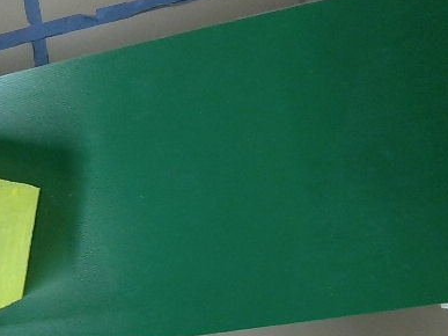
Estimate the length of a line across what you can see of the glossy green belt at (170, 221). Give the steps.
True size ≈ 14.8 cm
Edges: (147, 43), (186, 335)
Apparent size = sqrt((186 - 147)^2 + (335 - 43)^2) = 295 px
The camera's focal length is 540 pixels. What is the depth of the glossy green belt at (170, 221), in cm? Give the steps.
Distance from the camera = focal length * true size / apparent size = 540 * 14.8 / 295 = 27.1 cm
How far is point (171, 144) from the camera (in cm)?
27.0
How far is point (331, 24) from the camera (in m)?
0.250
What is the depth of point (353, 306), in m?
0.256
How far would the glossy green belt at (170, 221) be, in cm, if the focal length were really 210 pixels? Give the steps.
Distance from the camera = focal length * true size / apparent size = 210 * 14.8 / 295 = 10.5 cm
